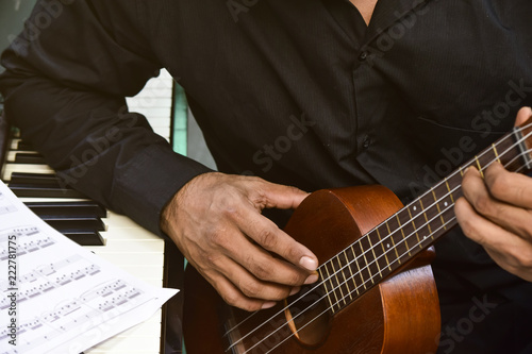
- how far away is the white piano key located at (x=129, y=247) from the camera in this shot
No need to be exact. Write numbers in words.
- Eighty-two centimetres
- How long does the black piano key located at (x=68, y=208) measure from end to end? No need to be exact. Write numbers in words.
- Eight centimetres
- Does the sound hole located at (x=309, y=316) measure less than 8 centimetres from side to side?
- Yes
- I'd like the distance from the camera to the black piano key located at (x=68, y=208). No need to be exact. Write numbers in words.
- Eighty-six centimetres
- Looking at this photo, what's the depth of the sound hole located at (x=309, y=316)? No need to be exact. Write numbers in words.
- Eighty centimetres
